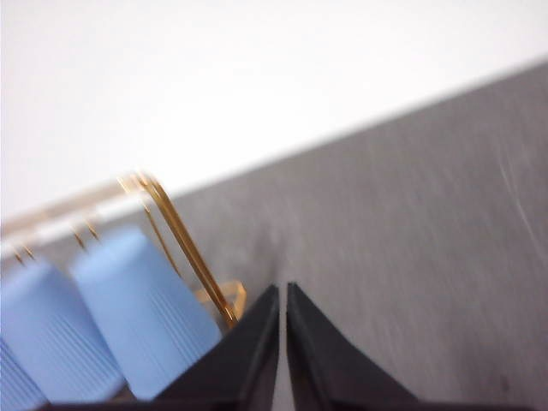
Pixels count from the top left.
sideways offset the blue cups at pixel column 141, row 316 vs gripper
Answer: left by 101 mm
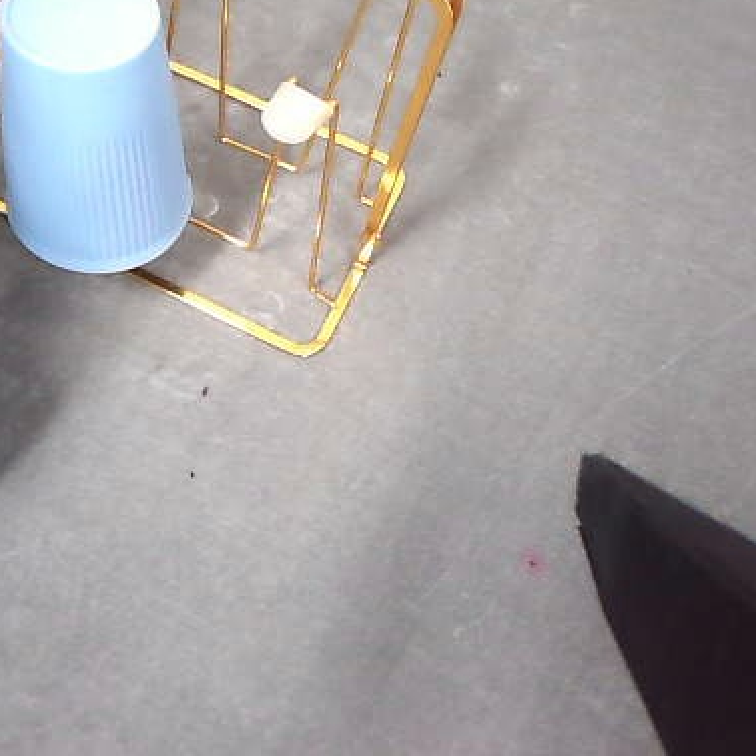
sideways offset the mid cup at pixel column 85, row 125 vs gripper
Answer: left by 63 mm
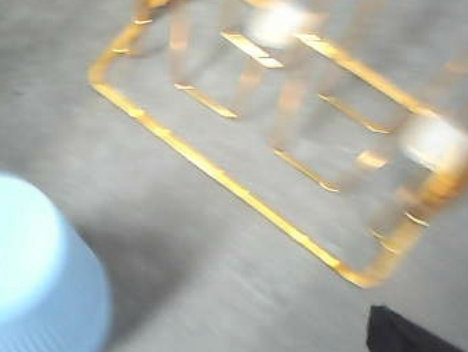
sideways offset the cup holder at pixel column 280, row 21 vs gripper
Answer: right by 55 mm
